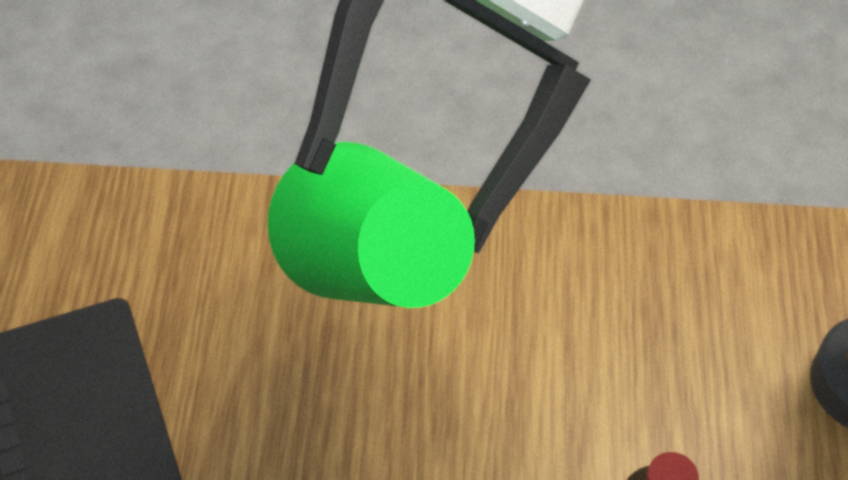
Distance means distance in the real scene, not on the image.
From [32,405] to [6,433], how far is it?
0.027 metres

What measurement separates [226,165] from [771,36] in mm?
1028

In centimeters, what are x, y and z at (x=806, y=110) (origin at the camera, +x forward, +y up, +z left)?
(238.3, 22.9, -67.8)

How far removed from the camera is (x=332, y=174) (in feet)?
2.191

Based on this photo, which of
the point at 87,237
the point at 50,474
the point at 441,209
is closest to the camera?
the point at 441,209

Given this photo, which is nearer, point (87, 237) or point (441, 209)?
point (441, 209)

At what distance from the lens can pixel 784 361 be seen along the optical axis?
999 mm

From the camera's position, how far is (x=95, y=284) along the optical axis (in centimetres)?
103.1

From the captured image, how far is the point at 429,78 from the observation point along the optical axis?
7.925 ft

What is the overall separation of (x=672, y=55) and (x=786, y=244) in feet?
4.743

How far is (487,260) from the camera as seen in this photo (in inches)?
41.25

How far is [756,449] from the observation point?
3.142 ft

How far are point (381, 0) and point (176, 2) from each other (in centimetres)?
194.6

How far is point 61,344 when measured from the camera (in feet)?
3.235

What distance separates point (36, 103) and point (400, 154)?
2.138 feet

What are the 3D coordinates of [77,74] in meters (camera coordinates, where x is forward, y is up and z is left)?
(2.411, 0.297, 0.621)

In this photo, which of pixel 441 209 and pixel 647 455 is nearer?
pixel 441 209

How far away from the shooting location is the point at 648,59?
8.033 feet

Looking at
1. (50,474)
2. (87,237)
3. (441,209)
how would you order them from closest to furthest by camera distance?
(441,209)
(50,474)
(87,237)

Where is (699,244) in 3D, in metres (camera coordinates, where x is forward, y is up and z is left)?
(1.059, -0.004, -0.217)

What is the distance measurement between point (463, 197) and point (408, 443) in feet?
0.731

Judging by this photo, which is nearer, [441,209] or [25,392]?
[441,209]

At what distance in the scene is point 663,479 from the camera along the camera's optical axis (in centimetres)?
79.7
